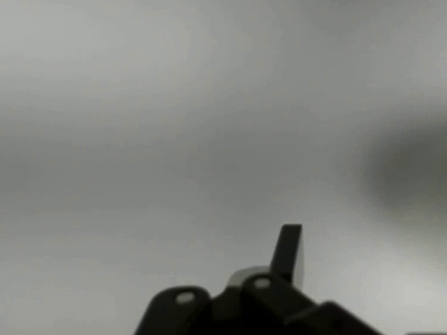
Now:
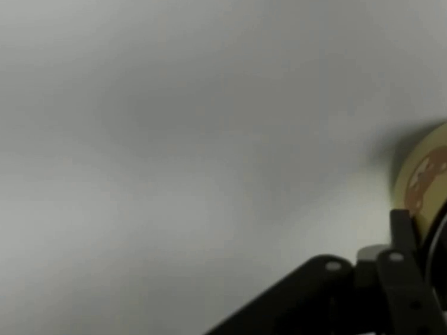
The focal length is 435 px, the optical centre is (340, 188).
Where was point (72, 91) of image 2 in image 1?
[148, 216]
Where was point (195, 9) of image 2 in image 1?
[222, 171]
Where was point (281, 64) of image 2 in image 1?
[274, 203]
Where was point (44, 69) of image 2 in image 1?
[132, 203]
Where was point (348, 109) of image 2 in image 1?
[317, 231]
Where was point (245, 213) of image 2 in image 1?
hidden
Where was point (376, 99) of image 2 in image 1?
[335, 225]
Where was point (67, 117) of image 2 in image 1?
[144, 231]
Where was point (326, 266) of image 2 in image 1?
on the gripper
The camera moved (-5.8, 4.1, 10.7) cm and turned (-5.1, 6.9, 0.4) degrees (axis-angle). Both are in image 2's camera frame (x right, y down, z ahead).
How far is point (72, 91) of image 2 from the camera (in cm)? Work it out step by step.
Same point in image 1: (148, 216)
Lens distortion: small
Without the rotation = (148, 216) rotated by (5.1, -6.9, -0.4) degrees = (82, 179)
Parallax in y = 179 − 91 = 88 px
Pixels from centre = 179 − 188 = -9 px
Depth = (focal length × move down − pixels from centre × move ahead) ÷ parallax = (435 × 4.1 − (-9) × 10.7) ÷ 88 = (1783.5 − (-96.3)) ÷ 88 = 1879.8 ÷ 88 = 21.4 cm
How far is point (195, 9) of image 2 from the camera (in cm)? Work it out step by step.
Same point in image 1: (222, 171)
Lens distortion: small
Without the rotation = (222, 171) rotated by (5.1, -6.9, -0.4) degrees = (162, 131)
Parallax in y = 131 − 9 = 122 px
Pixels from centre = 131 − 188 = -57 px
Depth = (focal length × move down − pixels from centre × move ahead) ÷ parallax = (435 × 4.1 − (-57) × 10.7) ÷ 122 = (1783.5 − (-609.9)) ÷ 122 = 2393.4 ÷ 122 = 19.6 cm
